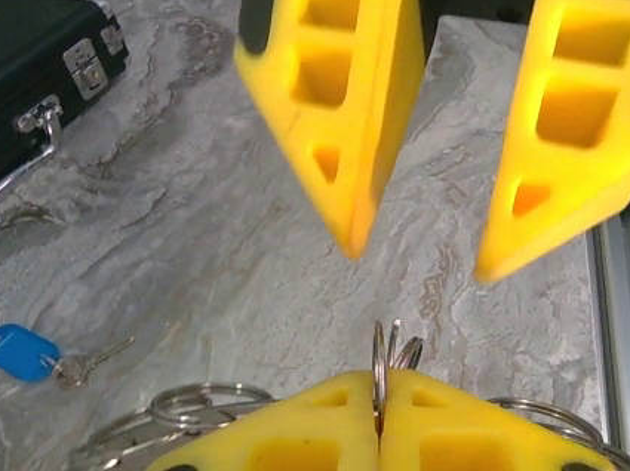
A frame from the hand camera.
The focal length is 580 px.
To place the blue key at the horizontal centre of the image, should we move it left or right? right
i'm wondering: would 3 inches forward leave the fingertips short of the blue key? yes
